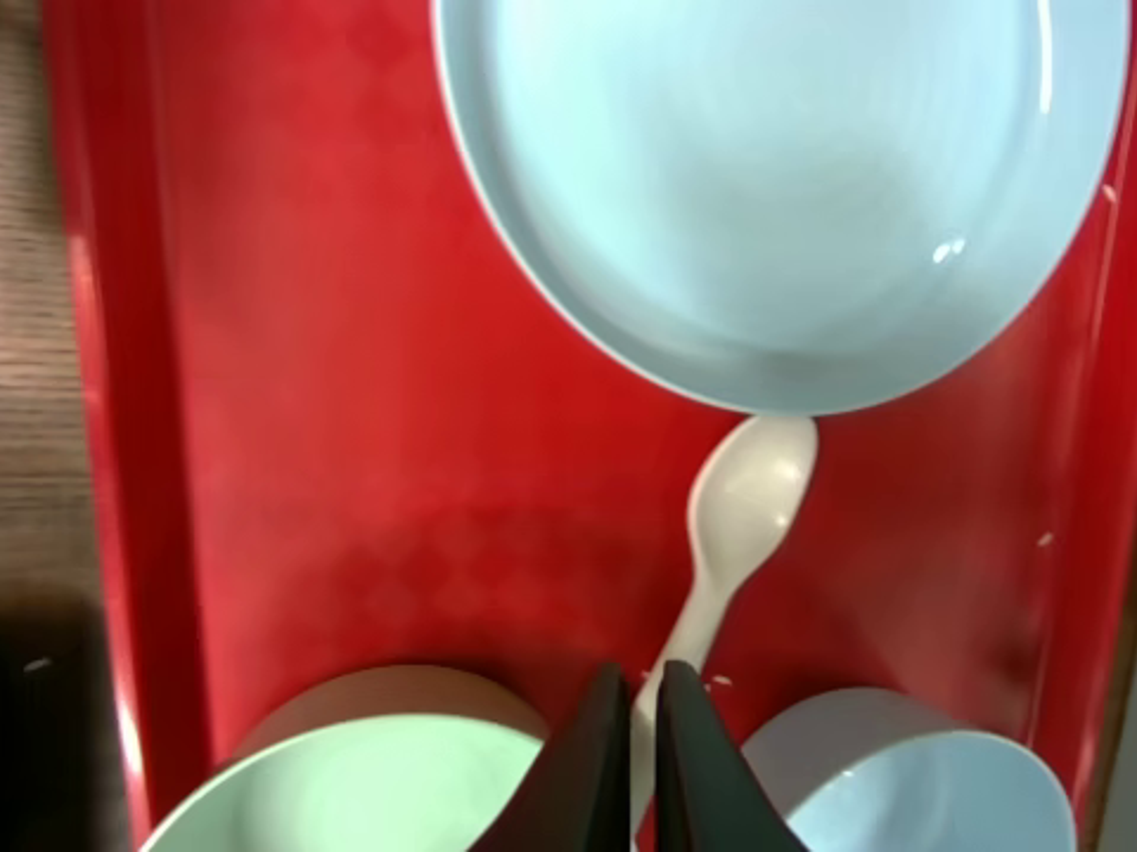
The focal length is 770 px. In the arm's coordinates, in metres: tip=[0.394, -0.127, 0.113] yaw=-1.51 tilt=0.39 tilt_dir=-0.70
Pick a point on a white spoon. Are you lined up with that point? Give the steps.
White spoon: at (756, 472)
Going straight down, the gripper lands at: (527, 474)
Error right in the picture ~ 0.063 m
Error up in the picture ~ 0.000 m
Picture right, in the arm's axes = (cos(yaw), sin(yaw)) = (cos(-1.51), sin(-1.51)) = (0.061, -0.998)
Picture up, in the arm's axes = (-sin(yaw), cos(yaw)) = (0.998, 0.061)
Move = error right * picture right + error up * picture up = 0.063 * (0.061, -0.998) + 0.000 * (0.998, 0.061) = (0.004, -0.063) m
Target = tip + move = (0.394, -0.127) + (0.004, -0.063) = (0.398, -0.190) m
Distance to move = sqrt(0.004**2 + (-0.063)**2) = 0.063 m
Lined up (within 0.02 m)? 0.063 >= 0.02, so no
